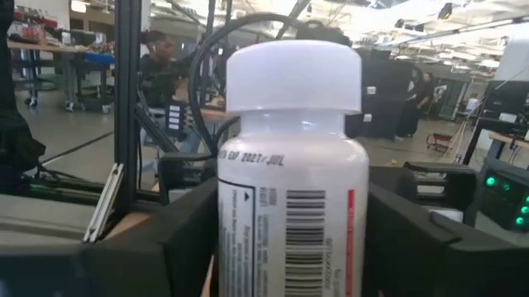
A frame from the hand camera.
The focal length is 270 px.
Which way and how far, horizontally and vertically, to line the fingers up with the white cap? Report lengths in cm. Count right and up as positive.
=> (-0.4, 4.9)
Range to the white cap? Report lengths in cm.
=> 7.7
